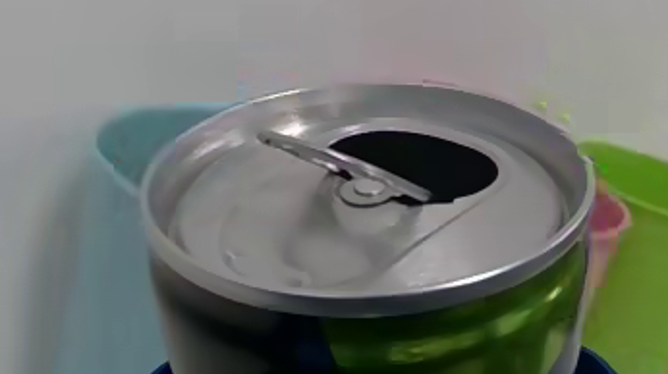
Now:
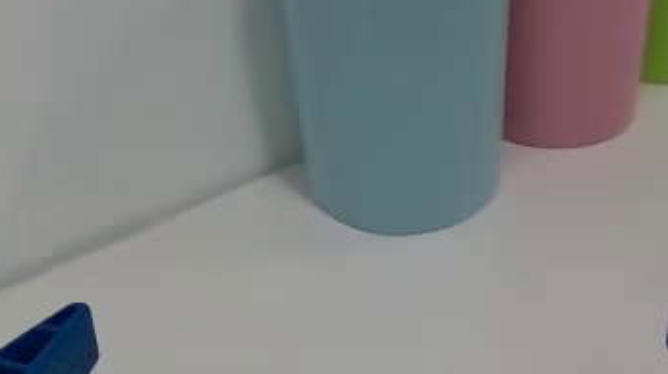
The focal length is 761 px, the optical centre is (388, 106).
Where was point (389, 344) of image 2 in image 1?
out of view
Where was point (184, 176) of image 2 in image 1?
out of view
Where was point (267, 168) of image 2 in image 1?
out of view
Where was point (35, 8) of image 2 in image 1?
out of view
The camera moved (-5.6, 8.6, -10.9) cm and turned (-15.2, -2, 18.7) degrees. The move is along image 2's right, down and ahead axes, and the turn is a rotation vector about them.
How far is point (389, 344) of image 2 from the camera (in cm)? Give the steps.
Same point in image 1: out of view, so can't triangulate
Depth ≈ 45.1 cm
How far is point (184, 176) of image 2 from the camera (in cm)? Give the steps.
Same point in image 1: out of view, so can't triangulate
Depth ≈ 57.4 cm
